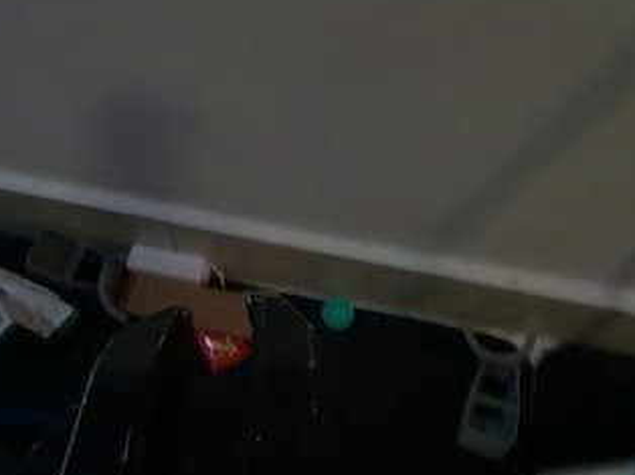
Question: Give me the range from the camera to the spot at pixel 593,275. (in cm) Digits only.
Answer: 65.6

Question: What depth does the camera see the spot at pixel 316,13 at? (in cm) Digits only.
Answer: 47.2

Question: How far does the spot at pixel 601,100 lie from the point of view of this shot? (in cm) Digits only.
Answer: 49.7

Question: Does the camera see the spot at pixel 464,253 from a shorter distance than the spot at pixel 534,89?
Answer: Nope

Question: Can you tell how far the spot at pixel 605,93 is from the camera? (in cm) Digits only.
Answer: 49.2

